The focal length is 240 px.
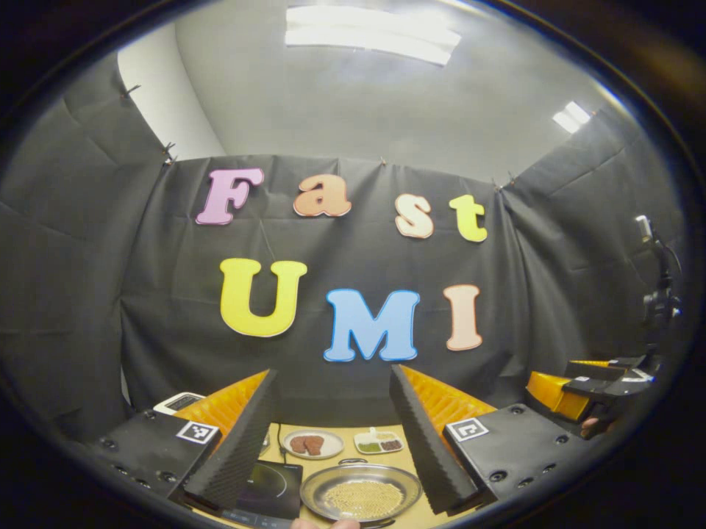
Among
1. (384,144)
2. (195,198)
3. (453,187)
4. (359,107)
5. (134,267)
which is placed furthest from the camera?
(384,144)

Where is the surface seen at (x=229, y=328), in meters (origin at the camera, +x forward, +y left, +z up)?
(0.766, 0.457, -0.277)

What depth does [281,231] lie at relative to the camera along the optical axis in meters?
0.943

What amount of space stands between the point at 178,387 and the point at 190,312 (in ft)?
1.400

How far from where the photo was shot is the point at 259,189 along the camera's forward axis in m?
1.009

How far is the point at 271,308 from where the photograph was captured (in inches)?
32.76

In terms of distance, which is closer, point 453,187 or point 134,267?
point 134,267

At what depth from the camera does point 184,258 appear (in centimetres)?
81.8

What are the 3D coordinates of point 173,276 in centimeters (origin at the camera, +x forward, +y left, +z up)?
(77.9, 74.7, -5.7)

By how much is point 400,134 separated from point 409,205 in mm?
1724

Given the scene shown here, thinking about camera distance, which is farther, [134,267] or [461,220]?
[461,220]

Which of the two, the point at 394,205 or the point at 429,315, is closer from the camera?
the point at 429,315

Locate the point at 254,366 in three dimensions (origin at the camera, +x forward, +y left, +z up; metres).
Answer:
(0.763, 0.369, -0.449)

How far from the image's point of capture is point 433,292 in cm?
94.3

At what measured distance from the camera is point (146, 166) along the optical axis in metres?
0.803

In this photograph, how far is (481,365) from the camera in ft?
2.922

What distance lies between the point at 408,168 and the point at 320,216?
0.622 m

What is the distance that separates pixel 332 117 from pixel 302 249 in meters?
2.065

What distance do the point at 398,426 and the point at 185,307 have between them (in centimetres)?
104.1

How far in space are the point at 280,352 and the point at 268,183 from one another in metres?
0.876

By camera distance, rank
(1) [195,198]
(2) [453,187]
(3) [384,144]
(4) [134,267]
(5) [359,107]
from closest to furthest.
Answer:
(4) [134,267], (1) [195,198], (2) [453,187], (5) [359,107], (3) [384,144]

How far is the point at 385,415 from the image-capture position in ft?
2.623

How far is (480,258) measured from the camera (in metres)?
1.043
